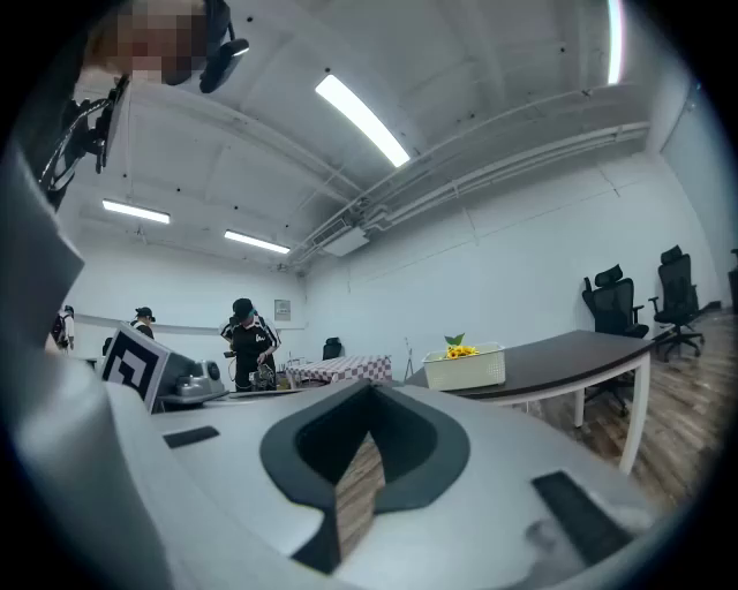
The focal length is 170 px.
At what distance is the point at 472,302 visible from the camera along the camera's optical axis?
7.184 feet

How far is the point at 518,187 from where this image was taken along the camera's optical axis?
1848 millimetres

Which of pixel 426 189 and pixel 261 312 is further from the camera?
pixel 261 312

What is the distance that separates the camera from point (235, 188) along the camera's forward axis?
2118 millimetres

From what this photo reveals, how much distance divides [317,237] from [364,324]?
6.161 ft

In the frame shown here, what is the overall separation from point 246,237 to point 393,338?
9.795 ft

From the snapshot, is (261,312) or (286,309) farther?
(286,309)

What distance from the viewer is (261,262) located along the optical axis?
12.658 feet

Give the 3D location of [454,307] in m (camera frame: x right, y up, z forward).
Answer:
(1.218, -0.228, 2.336)

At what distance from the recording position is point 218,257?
3114mm

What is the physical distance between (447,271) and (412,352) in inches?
54.08

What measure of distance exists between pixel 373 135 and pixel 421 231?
175.7cm

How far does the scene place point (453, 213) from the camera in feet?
8.13

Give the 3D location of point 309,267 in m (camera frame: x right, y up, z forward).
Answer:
(-1.677, 0.651, 4.679)

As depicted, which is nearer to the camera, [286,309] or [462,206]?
[462,206]

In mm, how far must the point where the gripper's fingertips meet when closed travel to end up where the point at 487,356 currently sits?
686

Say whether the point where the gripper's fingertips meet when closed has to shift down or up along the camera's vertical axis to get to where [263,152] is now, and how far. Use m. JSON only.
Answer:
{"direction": "up", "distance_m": 1.887}

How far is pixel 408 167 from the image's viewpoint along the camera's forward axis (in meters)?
2.48

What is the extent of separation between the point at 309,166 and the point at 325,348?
345.6 cm

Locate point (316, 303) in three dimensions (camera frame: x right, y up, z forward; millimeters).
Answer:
(-1373, -321, 4368)

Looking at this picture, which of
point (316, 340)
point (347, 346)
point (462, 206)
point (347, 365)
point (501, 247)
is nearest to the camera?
point (347, 365)

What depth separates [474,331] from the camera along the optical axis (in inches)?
83.45

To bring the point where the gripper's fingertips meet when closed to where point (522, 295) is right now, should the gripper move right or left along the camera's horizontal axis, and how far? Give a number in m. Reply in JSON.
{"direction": "right", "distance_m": 1.938}

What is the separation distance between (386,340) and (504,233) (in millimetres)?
2481

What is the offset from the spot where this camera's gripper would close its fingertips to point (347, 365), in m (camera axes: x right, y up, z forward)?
(-0.228, -0.744, 1.653)

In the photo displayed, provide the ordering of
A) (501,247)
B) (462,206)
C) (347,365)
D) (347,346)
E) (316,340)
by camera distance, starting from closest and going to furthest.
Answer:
1. (347,365)
2. (501,247)
3. (462,206)
4. (347,346)
5. (316,340)

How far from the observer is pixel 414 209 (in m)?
2.43
